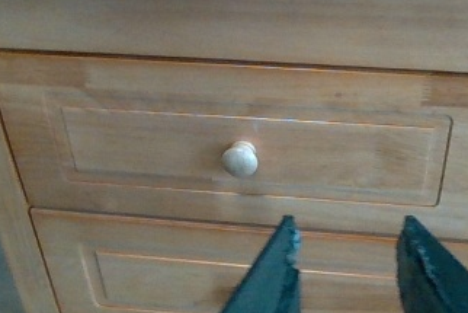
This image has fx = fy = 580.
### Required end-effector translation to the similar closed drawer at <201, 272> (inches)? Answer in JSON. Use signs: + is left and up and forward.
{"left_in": 3.3, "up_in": -12.3, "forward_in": 11.1}

